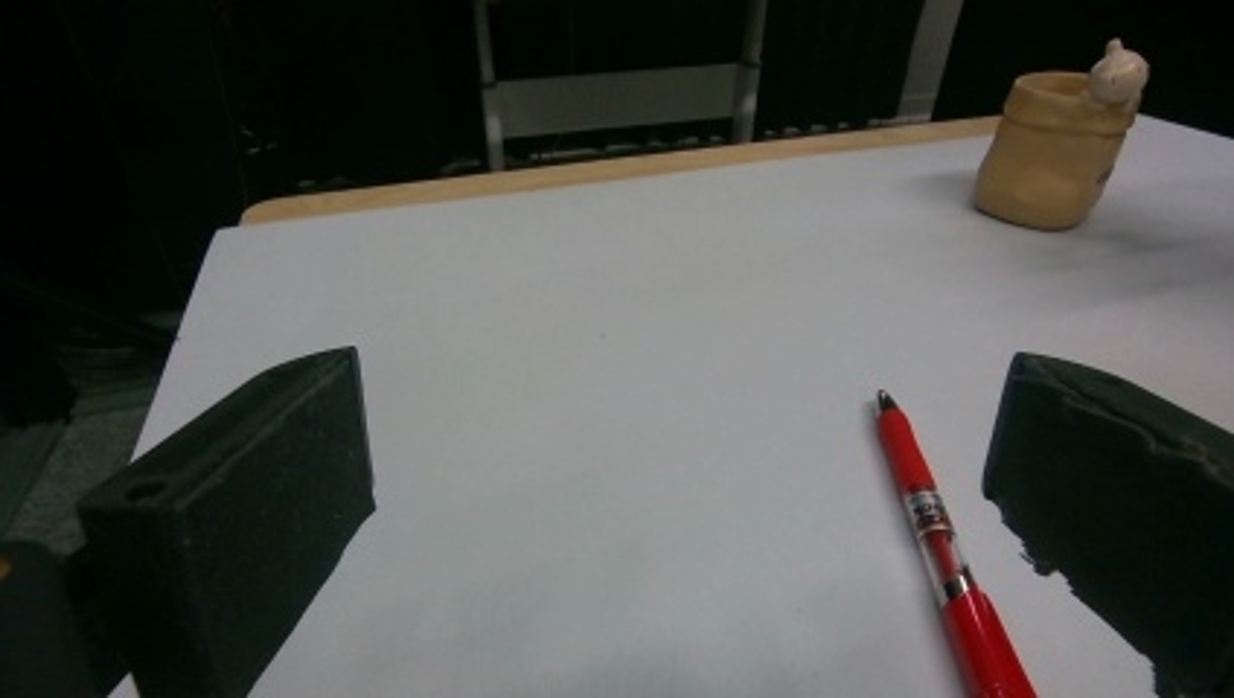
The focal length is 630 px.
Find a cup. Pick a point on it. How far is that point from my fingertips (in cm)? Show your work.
Where the fingertips would meet: at (671, 391), depth ~ 11.4 cm
Cup: at (1052, 143), depth ~ 37.6 cm
Ahead = object depth - fingertip depth = 37.6 - 11.4 = 26.2 cm
Right of the fingertips ~ 25.1 cm
Down from the fingertips ~ -13.1 cm
Total distance = sqrt(ahead**2 + right**2 + down**2) = sqrt(26.2**2 + 25.1**2 + (-13.1)**2) = 38.6 cm
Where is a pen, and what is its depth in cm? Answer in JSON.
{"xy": [938, 559], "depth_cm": 19.1}
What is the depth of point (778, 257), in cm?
36.7
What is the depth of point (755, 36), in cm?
176.0
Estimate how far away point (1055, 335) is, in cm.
30.3
